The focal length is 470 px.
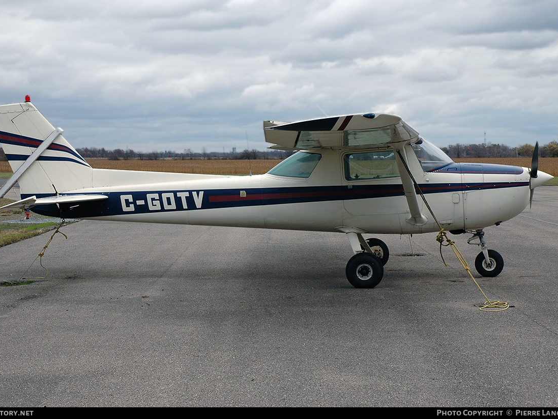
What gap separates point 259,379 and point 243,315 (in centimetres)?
180

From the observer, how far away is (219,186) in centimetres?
752

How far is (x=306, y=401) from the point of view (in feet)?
11.3

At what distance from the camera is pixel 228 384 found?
12.4ft

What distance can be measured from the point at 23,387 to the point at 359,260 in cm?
451

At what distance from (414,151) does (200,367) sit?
4718 mm

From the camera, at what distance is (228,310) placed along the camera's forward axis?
19.2ft

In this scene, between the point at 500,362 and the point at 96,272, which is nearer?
the point at 500,362

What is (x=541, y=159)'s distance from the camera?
57.4 m

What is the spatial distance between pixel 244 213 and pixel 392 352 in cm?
367

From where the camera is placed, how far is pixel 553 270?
7.78m

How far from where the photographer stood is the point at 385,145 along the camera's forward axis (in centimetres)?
685

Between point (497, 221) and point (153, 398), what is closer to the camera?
point (153, 398)

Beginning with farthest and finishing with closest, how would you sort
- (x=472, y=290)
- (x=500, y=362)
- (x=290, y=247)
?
(x=290, y=247)
(x=472, y=290)
(x=500, y=362)

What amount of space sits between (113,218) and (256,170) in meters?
35.7

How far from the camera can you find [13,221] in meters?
14.7

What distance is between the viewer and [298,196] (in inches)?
291

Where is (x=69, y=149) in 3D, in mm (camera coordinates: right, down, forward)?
(-3529, -1003, 7929)

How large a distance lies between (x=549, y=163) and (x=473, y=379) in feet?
176

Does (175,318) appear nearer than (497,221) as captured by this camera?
Yes

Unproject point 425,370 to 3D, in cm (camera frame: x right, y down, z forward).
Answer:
(123, 136, 399)

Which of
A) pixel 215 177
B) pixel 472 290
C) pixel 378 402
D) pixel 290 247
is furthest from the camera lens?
pixel 290 247

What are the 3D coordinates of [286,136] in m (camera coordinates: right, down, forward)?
(0.10, -0.97, 6.32)
